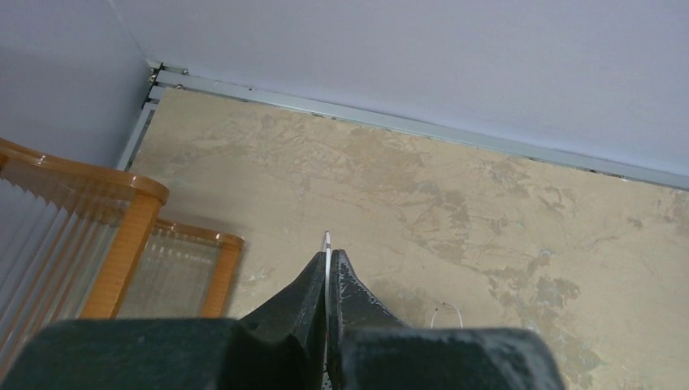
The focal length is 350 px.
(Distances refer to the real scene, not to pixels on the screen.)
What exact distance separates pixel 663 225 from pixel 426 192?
1.180 ft

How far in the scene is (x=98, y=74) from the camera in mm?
428

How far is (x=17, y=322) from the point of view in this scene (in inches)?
13.65

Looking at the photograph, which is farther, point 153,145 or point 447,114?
point 447,114

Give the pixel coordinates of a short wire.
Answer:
(458,313)

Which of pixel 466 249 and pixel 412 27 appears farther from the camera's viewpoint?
pixel 466 249

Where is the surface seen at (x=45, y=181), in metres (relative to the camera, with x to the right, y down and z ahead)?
(-0.248, -0.014, 0.281)

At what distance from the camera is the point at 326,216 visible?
44.9cm

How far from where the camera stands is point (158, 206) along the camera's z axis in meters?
0.272

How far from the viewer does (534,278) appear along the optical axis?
0.454 meters

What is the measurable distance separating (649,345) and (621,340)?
0.120 feet

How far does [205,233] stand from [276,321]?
341 mm

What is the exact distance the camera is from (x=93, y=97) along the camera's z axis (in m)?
0.428

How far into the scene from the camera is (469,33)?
387mm

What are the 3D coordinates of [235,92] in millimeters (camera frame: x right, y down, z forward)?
(-168, -155, 509)

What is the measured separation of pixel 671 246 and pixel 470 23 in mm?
437

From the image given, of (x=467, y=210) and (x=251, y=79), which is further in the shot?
(x=251, y=79)

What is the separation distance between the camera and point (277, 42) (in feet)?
1.446
